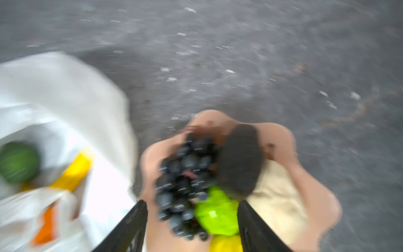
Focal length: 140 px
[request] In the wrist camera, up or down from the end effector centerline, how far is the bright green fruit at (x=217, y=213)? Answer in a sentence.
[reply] Moving 0.076 m down aligns it.
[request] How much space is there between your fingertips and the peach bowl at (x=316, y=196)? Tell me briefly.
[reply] Around 0.173 m, I'd say.
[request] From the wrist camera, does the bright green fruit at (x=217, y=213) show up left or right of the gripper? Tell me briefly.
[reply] Right for the bright green fruit at (x=217, y=213).
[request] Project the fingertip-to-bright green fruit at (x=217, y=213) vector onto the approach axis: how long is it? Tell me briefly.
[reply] Roughly 0.044 m.
